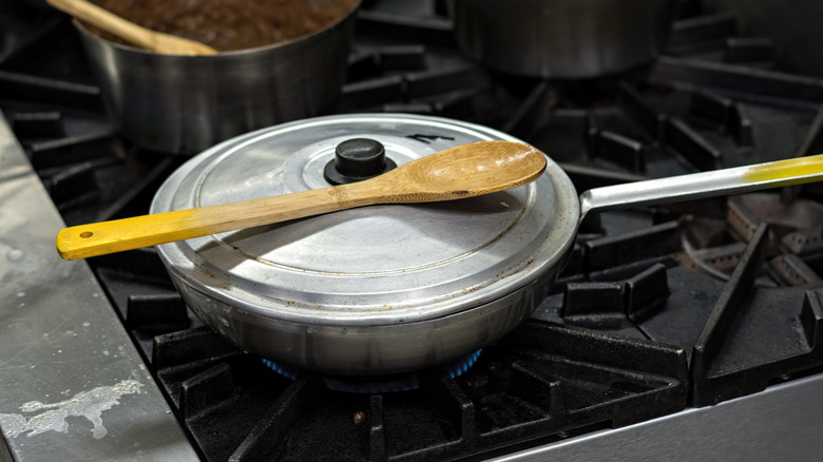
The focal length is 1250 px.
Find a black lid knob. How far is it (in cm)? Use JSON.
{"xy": [357, 161], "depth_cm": 89.3}
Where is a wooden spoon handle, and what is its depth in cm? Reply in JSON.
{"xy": [198, 223], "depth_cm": 84.8}
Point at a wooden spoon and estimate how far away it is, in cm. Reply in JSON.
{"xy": [298, 205], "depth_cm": 86.4}
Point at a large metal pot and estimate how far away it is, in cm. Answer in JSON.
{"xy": [364, 251], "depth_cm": 84.6}
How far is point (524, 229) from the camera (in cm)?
87.5
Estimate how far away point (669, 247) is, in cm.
109.3
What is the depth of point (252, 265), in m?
0.84
